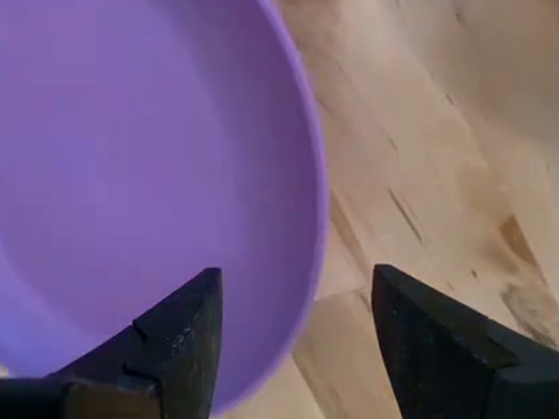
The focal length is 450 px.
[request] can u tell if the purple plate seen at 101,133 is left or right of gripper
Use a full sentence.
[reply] To line up with the purple plate seen at 101,133, the gripper must shift left.
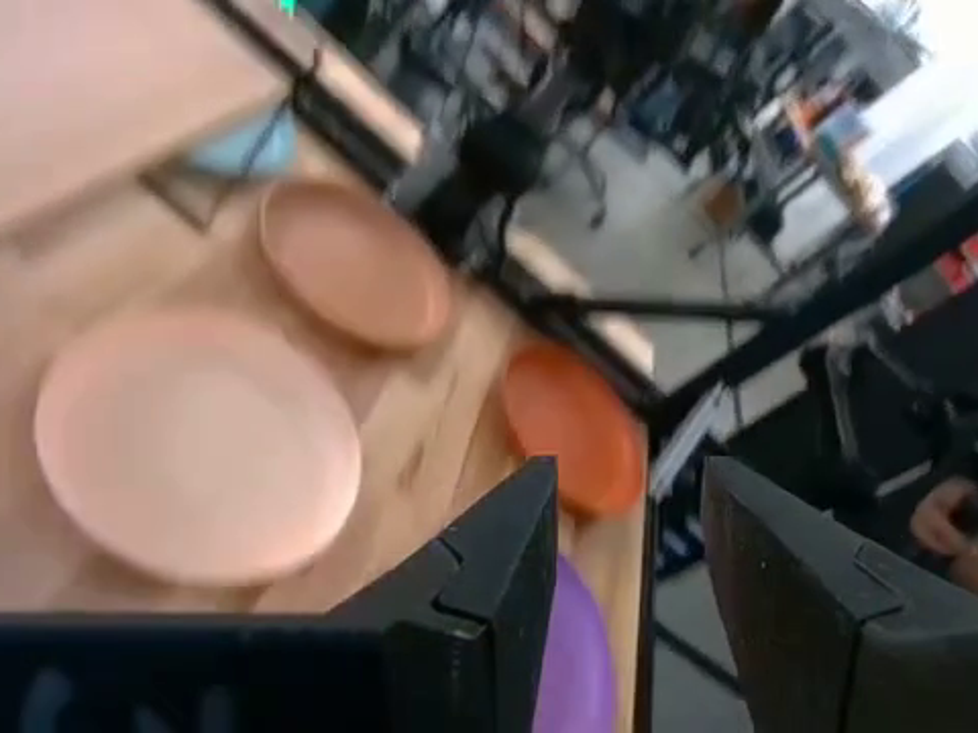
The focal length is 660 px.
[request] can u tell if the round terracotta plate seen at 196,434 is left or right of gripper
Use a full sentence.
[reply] To line up with the round terracotta plate seen at 196,434, the gripper must shift left.
